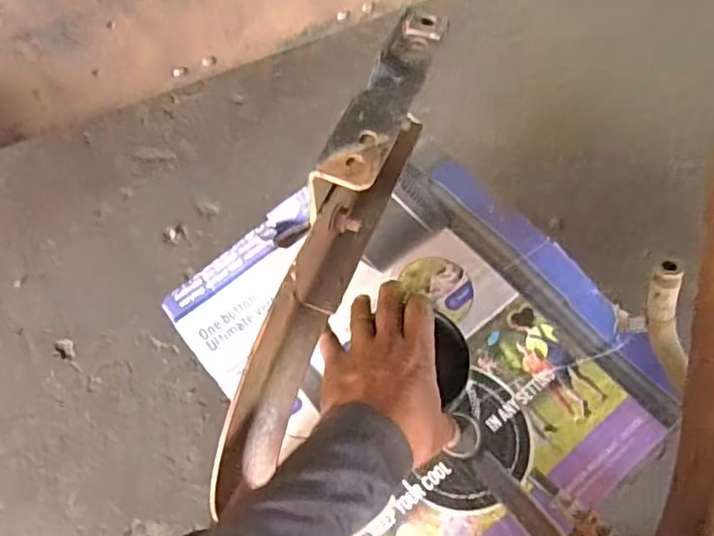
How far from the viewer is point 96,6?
0.644 metres

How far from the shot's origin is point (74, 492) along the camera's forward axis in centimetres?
74.4

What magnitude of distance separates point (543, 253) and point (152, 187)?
2.175ft

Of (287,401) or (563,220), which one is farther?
(563,220)

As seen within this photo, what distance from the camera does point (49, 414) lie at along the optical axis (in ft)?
2.603

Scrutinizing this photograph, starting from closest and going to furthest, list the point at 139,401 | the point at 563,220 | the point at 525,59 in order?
the point at 139,401
the point at 563,220
the point at 525,59

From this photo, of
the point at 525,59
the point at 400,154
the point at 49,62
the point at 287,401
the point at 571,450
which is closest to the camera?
the point at 287,401

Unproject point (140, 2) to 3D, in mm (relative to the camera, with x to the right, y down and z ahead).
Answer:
(-246, -301, 667)

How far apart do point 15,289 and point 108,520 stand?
38.6 cm

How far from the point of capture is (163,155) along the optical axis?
102.3cm

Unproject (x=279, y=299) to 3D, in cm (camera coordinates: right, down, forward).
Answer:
(-4.8, 1.9, 37.1)

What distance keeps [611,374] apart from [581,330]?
1.78 inches

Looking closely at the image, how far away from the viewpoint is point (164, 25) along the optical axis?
2.310 feet

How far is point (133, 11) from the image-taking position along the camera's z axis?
67.2 centimetres

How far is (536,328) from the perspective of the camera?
0.558 meters

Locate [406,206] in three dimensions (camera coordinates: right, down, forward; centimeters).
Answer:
(5.1, -6.3, 61.9)

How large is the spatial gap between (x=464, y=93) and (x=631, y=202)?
0.351 meters

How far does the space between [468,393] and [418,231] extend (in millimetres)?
170

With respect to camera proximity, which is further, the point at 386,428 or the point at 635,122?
the point at 635,122

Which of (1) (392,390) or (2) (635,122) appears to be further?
(2) (635,122)

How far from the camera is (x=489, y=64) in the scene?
1.152 meters

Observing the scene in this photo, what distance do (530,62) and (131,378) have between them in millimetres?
920

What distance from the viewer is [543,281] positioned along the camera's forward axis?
0.578m
